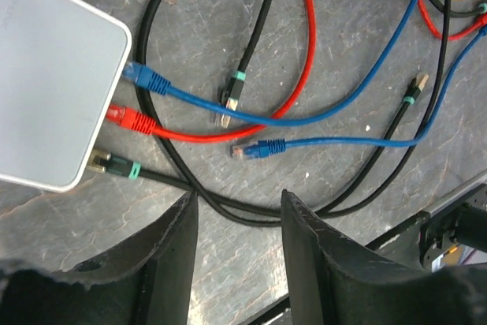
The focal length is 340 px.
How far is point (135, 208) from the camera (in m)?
0.248
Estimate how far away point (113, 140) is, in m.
0.229
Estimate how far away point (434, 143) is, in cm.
47.2
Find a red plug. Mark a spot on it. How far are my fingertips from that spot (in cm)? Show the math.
Where the fingertips would meet: pixel (239, 199), depth ≈ 14.9 cm
Red plug: pixel (128, 117), depth ≈ 21.4 cm
Ahead = object depth − fingertip depth = 21.4 − 14.9 = 6.5 cm
Right of the fingertips ≈ -7.0 cm
Down from the fingertips ≈ -4.3 cm
Distance = √(ahead² + right² + down²) = √(6.5² + (-7.0)² + (-4.3)²) = 10.5 cm
